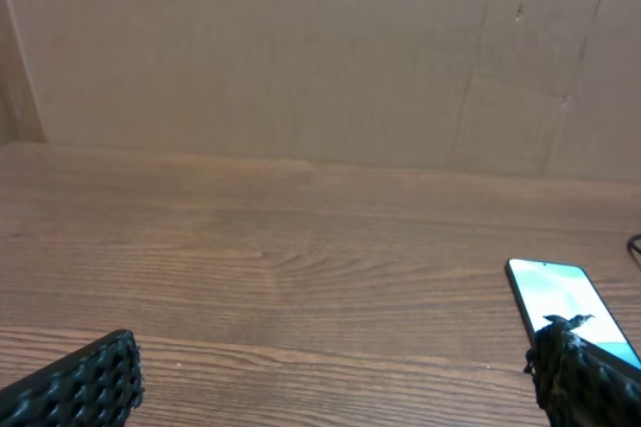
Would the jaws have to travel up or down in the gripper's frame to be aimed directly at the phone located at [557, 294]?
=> It's down in the gripper's frame.
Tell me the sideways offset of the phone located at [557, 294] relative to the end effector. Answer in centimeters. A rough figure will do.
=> Roughly 21 centimetres to the right.
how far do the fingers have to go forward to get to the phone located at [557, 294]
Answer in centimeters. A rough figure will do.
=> Around 22 centimetres forward.
